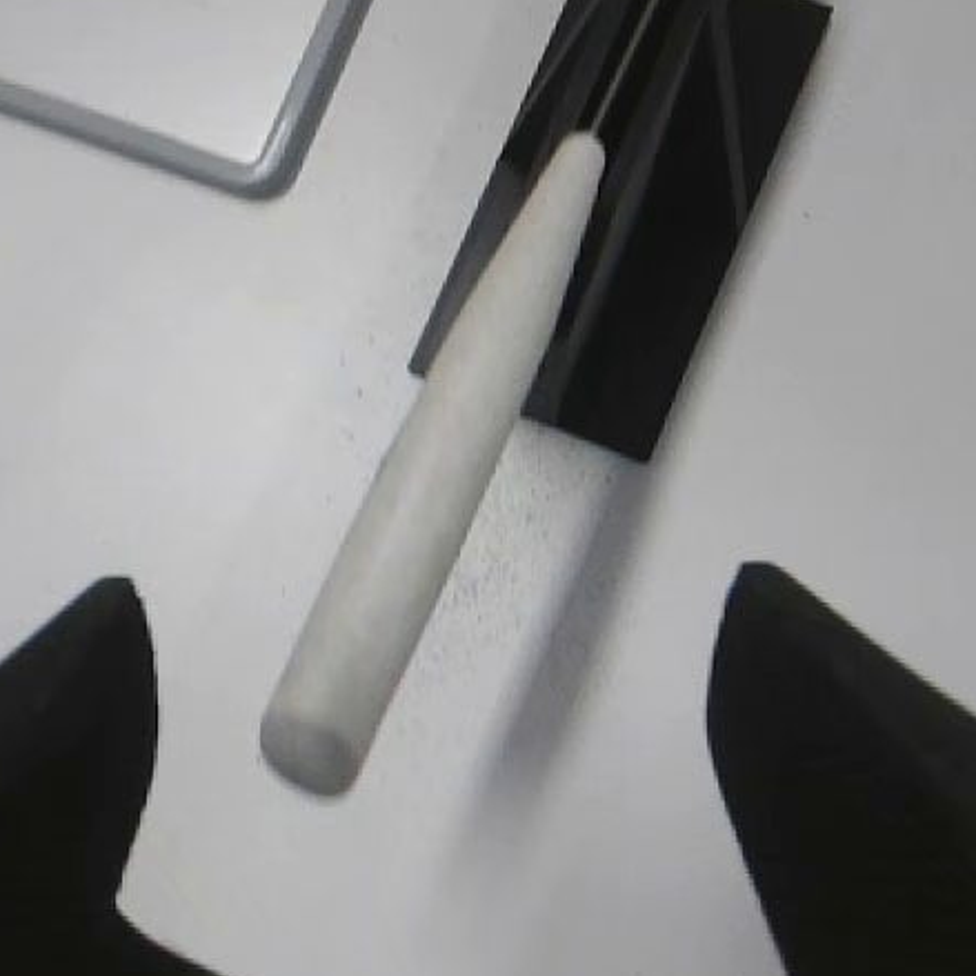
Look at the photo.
Distance of the handle from the lens, in m? Tell me briefly.
Around 0.18 m.
